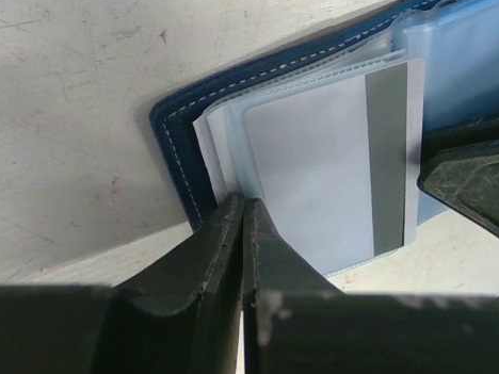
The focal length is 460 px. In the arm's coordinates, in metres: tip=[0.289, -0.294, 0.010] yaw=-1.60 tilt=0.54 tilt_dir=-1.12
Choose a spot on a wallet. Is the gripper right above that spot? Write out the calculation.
Wallet: at (293, 130)
Where the gripper would land: (236, 195)
Offset right in the image ≈ 0.016 m
Offset up in the image ≈ 0.025 m
Image right, in the arm's axes = (cos(yaw), sin(yaw)) = (cos(-1.60), sin(-1.60)) = (-0.029, -1.000)
Image up, in the arm's axes = (-sin(yaw), cos(yaw)) = (1.000, -0.029)
Move = offset right × image right + offset up × image up = 0.016 × (-0.029, -1.000) + 0.025 × (1.000, -0.029) = (0.025, -0.017) m
Goal = tip + move = (0.289, -0.294) + (0.025, -0.017) = (0.314, -0.311) m
Length of the move = √(0.025² + (-0.017)²) = 0.030 m
Lined up (within 0.02 m)? 0.030 ≥ 0.02, so no
